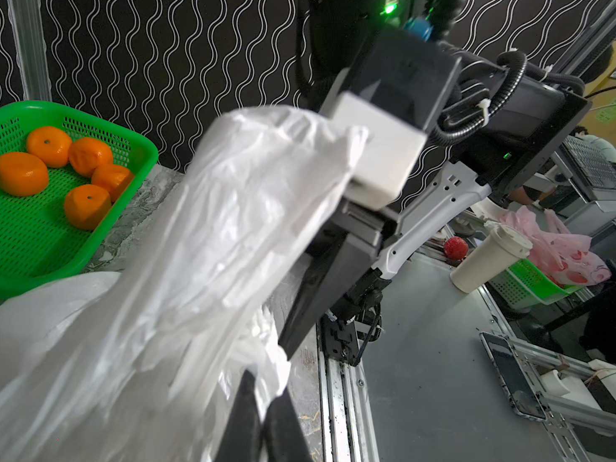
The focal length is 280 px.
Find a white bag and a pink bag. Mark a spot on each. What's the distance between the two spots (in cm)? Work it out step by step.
White bag: pixel (269, 191), depth ~ 6.9 cm
Pink bag: pixel (563, 257), depth ~ 99.5 cm
Gap in the image plane ~ 105.1 cm
Depth gap = 99.5 - 6.9 = 92.6 cm
Distance = sqrt(gap in the image plane**2 + depth gap**2) = sqrt(105.1**2 + 92.6**2) = 140.1 cm
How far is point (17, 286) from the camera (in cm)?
31.5
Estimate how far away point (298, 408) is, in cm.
42.9
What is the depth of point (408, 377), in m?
0.535
